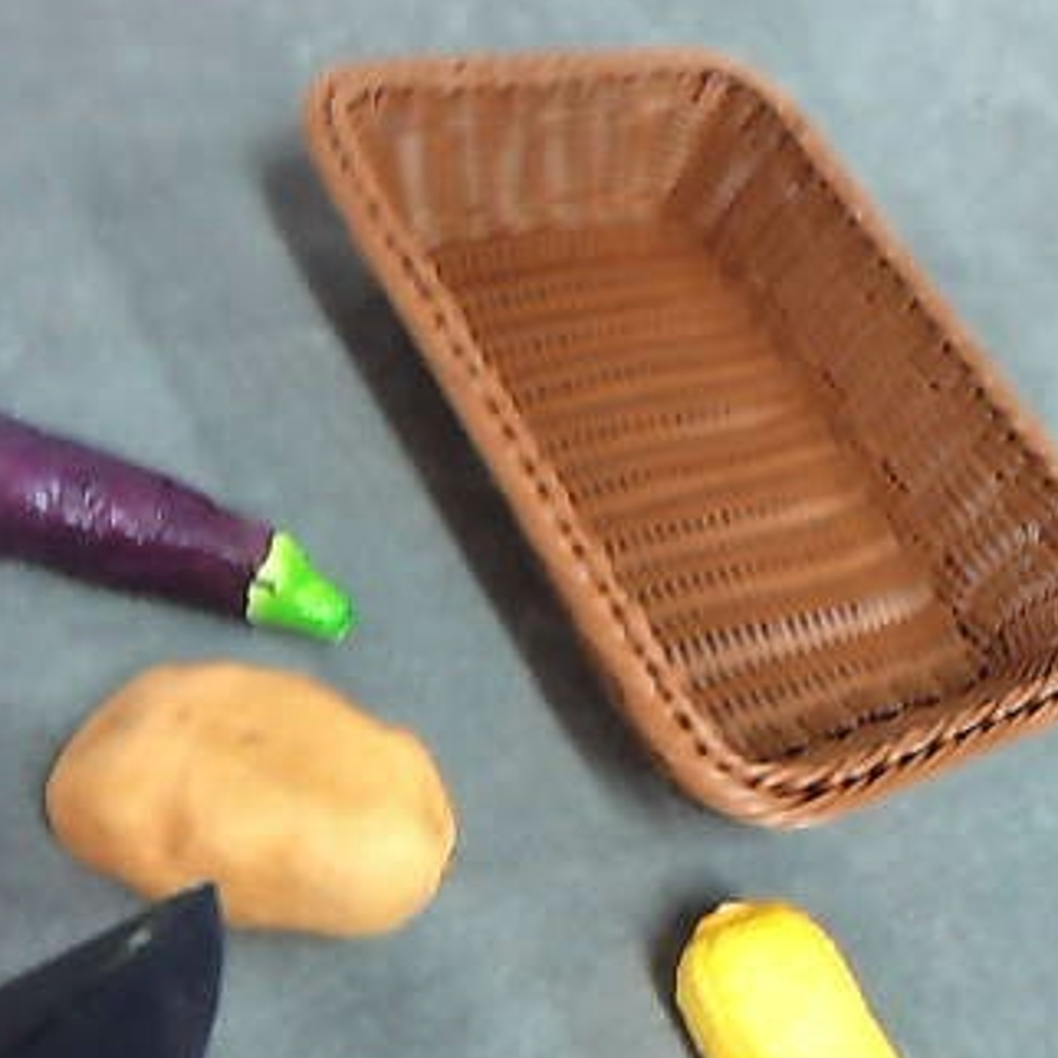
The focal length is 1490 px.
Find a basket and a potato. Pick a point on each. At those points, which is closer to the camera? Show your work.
Basket: at (829, 566), depth ≈ 52.7 cm
Potato: at (248, 780), depth ≈ 34.2 cm
Comparison: 34.2 < 52.7
Answer: potato
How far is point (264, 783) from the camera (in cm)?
34.3
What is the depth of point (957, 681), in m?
0.52
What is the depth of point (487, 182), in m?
0.55
